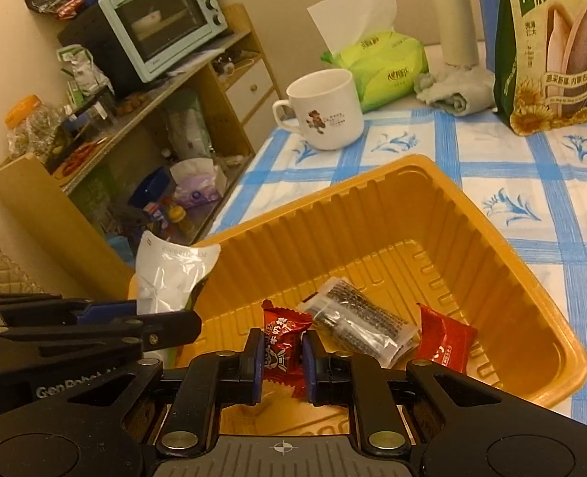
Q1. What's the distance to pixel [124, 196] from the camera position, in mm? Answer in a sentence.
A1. Looking through the camera, pixel [124, 196] is about 1057 mm away.

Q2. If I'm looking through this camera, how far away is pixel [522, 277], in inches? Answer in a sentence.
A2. From the viewpoint of this photo, pixel [522, 277] is 6.8 in away.

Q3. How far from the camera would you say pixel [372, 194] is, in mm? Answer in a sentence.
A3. Pixel [372, 194] lies at roughly 277 mm from the camera.

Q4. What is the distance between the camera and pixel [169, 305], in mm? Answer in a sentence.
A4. The distance from the camera to pixel [169, 305] is 186 mm.

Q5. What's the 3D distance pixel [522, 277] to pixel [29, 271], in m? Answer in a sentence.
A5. A straight line from pixel [522, 277] to pixel [29, 271] would be 1.115 m long.

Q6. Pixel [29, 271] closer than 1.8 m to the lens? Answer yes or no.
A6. Yes

